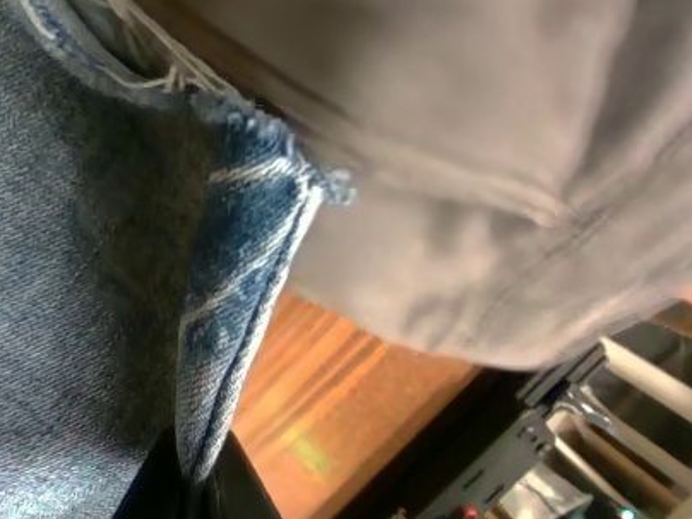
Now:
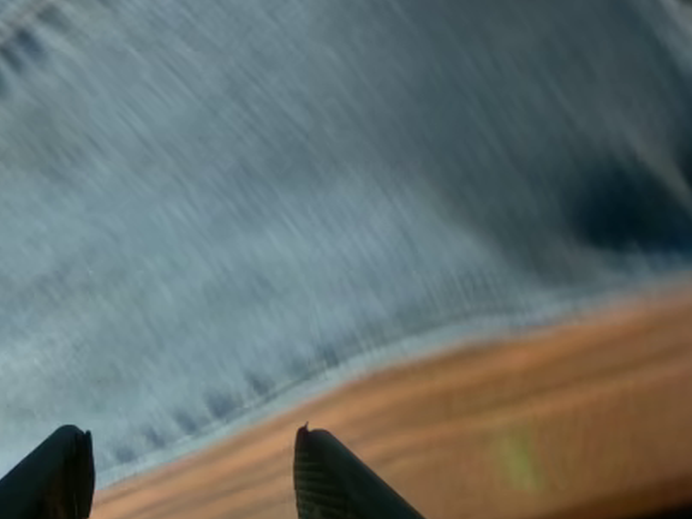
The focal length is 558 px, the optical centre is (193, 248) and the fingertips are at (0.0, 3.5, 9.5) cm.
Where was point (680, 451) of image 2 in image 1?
[399, 406]
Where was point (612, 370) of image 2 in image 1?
[339, 374]
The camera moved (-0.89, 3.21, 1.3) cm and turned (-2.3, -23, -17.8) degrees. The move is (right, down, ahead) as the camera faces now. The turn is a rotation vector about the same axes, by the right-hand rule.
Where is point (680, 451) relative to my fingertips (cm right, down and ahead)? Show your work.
Same point in image 1: (399, 406)
Lens distortion: small
With the camera's turn undone = (399, 406) rotated by (2.3, 23, 17.8) degrees = (628, 527)
Disparity in y = 527 − 451 = 76 px
Pixels from centre = 527 − 248 = 279 px
Depth = (focal length × move down − pixels from centre × move ahead) ÷ disparity = (558 × 3.21 − 279 × 1.3) ÷ 76 = (1791.18 − 362.7) ÷ 76 = 1428.48 ÷ 76 = 18.8 cm
Right of the camera ≈ 16.6 cm
Down from the camera ≈ 6.9 cm
From the fingertips = (right, down, depth) − fingertips = (16.6, 6.9, 18.8) − (0.0, 3.5, 9.5) = (16.6, 3.4, 9.3) cm
Is that point where the fingertips would close? no
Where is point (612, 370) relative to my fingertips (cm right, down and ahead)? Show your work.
Same point in image 1: (339, 374)
Lens distortion: small
With the camera's turn undone = (339, 374) rotated by (2.3, 23, 17.8) degrees = (559, 458)
Disparity in y = 458 − 370 = 88 px
Pixels from centre = 458 − 248 = 210 px
Depth = (focal length × move down − pixels from centre × move ahead) ÷ disparity = (558 × 3.21 − 210 × 1.3) ÷ 88 = (1791.18 − 273) ÷ 88 = 1518.18 ÷ 88 = 17.3 cm
Right of the camera ≈ 13.2 cm
Down from the camera ≈ 3.9 cm
From the fingertips = (right, down, depth) − fingertips = (13.2, 3.9, 17.3) − (0.0, 3.5, 9.5) = (13.2, 0.4, 7.8) cm
Is that point where the fingertips would close? no
